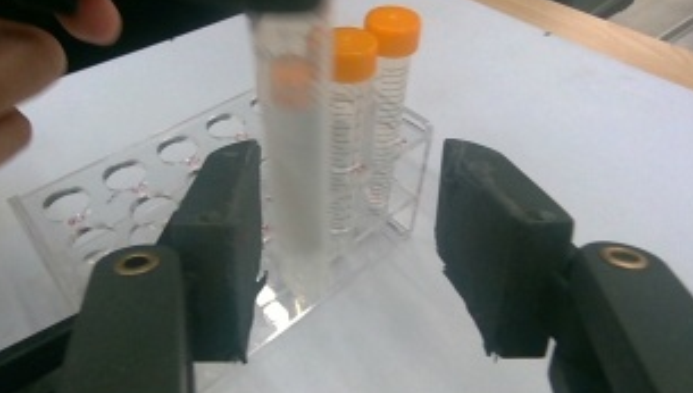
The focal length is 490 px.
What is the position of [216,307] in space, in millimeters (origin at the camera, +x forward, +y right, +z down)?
(79, -21, 18)

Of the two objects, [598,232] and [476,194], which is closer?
[476,194]

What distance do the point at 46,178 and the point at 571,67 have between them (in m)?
0.38

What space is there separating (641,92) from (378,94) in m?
0.26

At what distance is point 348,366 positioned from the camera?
211 millimetres

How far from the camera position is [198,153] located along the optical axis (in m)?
0.20

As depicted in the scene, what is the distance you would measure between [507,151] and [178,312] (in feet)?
0.93

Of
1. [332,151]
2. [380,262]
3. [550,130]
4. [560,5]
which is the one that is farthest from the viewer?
[560,5]

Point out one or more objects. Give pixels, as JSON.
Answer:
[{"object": "clear acrylic rack", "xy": [130, 205]}]

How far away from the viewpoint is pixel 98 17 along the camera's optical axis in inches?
4.94

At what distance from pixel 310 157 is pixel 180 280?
2.20 inches

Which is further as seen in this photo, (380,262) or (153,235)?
(380,262)

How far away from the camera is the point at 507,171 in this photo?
94 mm

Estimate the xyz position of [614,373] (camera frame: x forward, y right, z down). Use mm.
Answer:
(63, 33, 22)

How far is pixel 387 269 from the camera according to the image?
24.7cm

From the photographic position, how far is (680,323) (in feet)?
0.21

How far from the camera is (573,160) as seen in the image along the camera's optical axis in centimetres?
31.0

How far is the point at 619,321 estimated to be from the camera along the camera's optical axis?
63 millimetres
